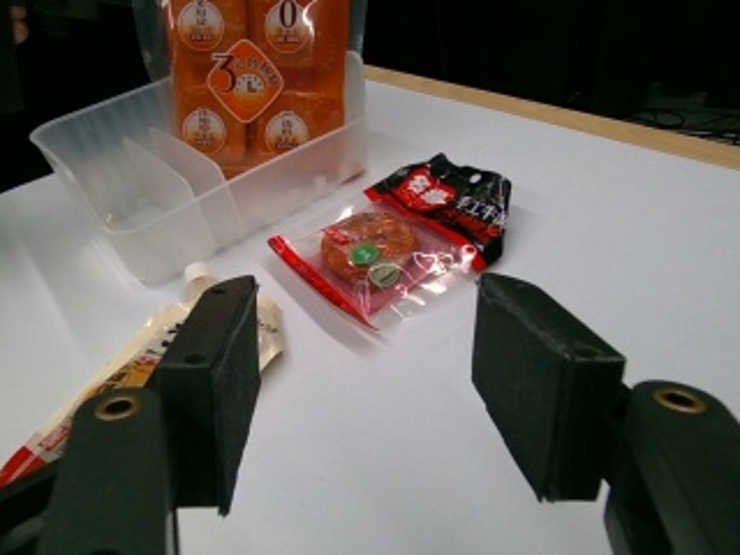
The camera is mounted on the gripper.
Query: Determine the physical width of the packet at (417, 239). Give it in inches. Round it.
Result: Edge to edge, the packet at (417, 239) spans 6 inches.
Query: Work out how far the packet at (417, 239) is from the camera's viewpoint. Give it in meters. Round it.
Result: From where the picture was taken, the packet at (417, 239) is about 0.31 meters away.
